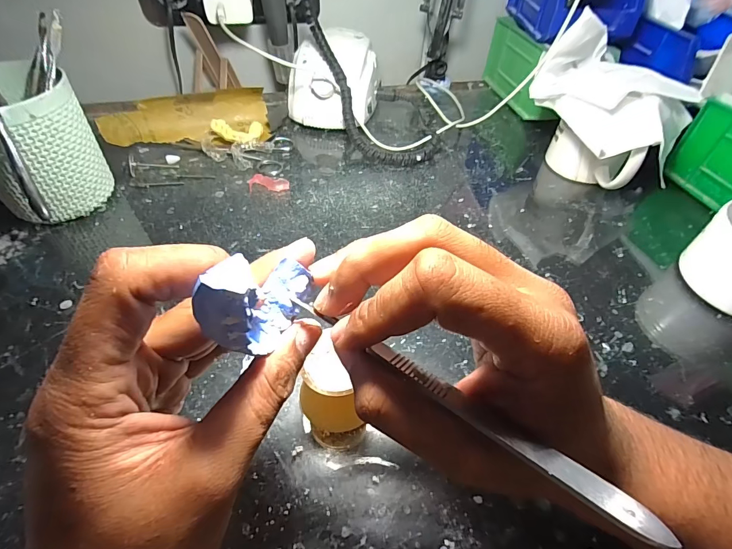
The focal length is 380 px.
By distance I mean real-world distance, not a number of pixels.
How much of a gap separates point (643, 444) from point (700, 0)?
0.592 m

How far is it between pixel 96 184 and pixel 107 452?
1.098 feet

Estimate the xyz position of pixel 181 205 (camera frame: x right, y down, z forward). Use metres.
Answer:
(-0.184, -0.069, 0.383)

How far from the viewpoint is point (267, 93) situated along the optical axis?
55.4cm

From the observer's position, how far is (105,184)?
0.373 meters

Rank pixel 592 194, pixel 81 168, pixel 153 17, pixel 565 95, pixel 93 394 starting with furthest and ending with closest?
pixel 153 17 > pixel 592 194 > pixel 565 95 > pixel 81 168 > pixel 93 394

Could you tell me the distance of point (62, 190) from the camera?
0.334 metres

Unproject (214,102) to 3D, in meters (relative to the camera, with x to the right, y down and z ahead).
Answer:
(-0.177, -0.202, 0.451)

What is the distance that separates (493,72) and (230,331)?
0.611m

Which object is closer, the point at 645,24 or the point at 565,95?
the point at 565,95

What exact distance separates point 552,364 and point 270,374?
0.096 meters

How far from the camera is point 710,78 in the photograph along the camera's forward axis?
41.2 centimetres

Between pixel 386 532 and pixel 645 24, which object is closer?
pixel 386 532

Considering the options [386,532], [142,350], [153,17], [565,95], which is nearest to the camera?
[142,350]

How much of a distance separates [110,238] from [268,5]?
320mm

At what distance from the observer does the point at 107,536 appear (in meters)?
0.114

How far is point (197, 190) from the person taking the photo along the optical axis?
15.70 inches

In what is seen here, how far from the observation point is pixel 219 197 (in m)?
0.393

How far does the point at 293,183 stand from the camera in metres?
0.411

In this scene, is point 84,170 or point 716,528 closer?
point 716,528

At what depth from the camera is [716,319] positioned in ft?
1.022

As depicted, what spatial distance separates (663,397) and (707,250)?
0.142 meters

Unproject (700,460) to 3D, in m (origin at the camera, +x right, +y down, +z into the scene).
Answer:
(0.141, 0.079, 0.162)
